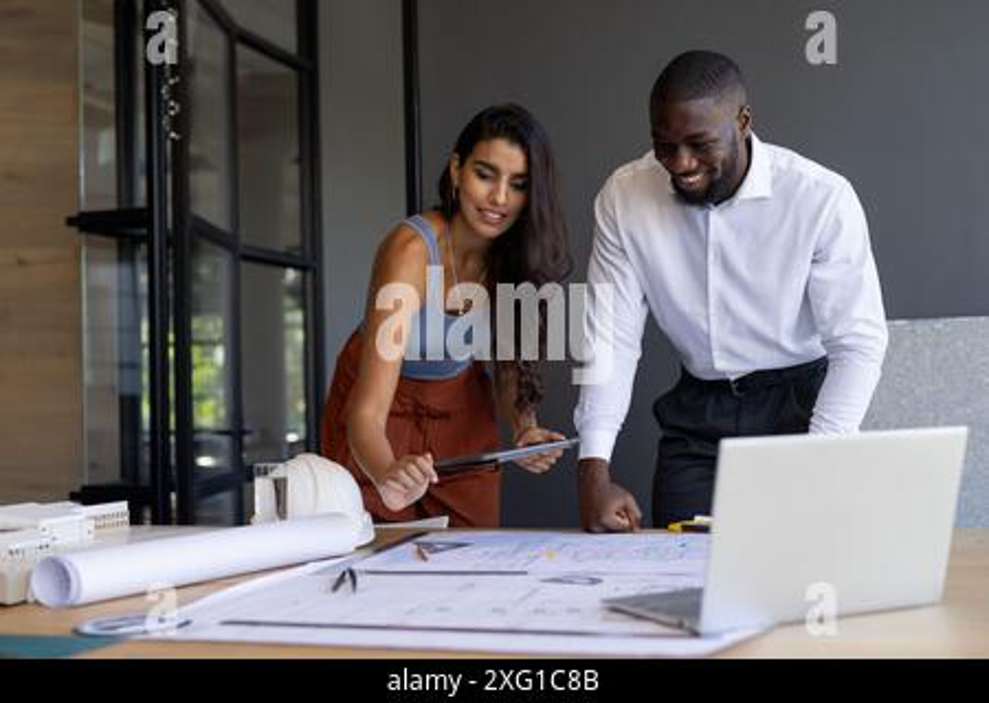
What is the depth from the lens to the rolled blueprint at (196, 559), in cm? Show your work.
Edges: (28, 587), (364, 530)
Real size across the view ≈ 36.0 cm
Size in the image = sqrt((364 - 28)^2 + (587 - 530)^2) = 341 px
Focal length ≈ 1210 px
Distance from the camera = focal length * real size / size in the image = 1210 * 36.0 / 341 = 127.7 cm
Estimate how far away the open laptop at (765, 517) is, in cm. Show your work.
Edges: (606, 601), (946, 580)
Real size across the view ≈ 28.7 cm
Size in the image = sqrt((946 - 606)^2 + (601 - 580)^2) = 341 px
Distance from the camera = focal length * real size / size in the image = 1210 * 28.7 / 341 = 101.8 cm
